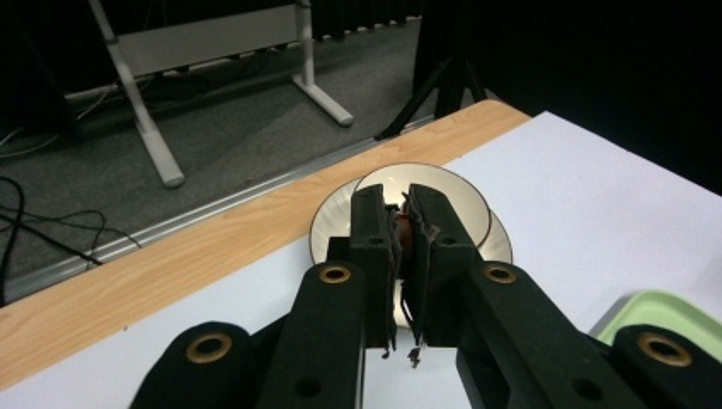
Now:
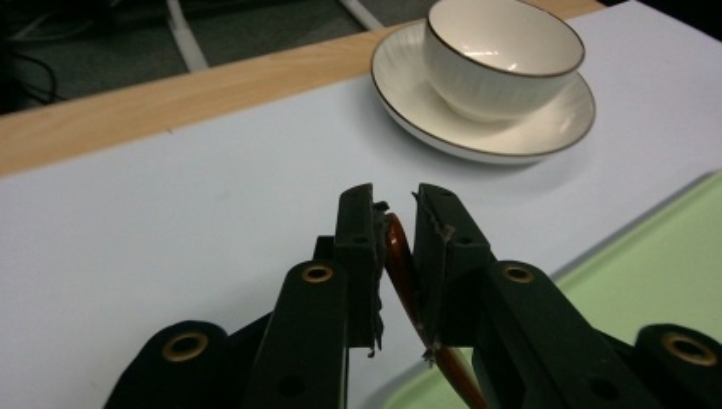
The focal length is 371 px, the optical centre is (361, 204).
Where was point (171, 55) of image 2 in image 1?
[140, 158]
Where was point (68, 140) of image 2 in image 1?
[25, 345]
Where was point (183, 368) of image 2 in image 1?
on the gripper
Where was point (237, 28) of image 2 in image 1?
[204, 123]
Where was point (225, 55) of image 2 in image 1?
[194, 152]
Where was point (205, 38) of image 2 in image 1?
[173, 137]
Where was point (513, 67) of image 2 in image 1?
hidden
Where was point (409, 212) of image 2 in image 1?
hidden
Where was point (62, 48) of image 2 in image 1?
[30, 162]
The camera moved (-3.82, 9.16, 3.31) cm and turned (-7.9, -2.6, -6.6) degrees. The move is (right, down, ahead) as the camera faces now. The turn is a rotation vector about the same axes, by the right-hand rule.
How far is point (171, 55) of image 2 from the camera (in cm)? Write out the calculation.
Same point in image 1: (140, 158)
Lens distortion: small
Without the rotation = (140, 158) rotated by (7.9, 2.6, 6.6) degrees = (165, 82)
Shift in y = 82 − 55 = 27 px
Pixels from centre = 82 − 204 = -122 px
Depth = (focal length × move down − pixels from centre × move ahead) ÷ shift = (371 × 9.16 − (-122) × 3.31) ÷ 27 = (3398.36 − (-403.82)) ÷ 27 = 3802.18 ÷ 27 = 140.8 cm
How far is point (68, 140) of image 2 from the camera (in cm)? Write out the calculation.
Same point in image 1: (25, 345)
Lens distortion: small
Without the rotation = (25, 345) rotated by (7.9, 2.6, 6.6) degrees = (55, 250)
Shift in y = 250 − 140 = 110 px
Pixels from centre = 250 − 204 = 46 px
Depth = (focal length × move down − pixels from centre × move ahead) ÷ shift = (371 × 9.16 − 46 × 3.31) ÷ 110 = (3398.36 − 152.26) ÷ 110 = 3246.1 ÷ 110 = 29.5 cm
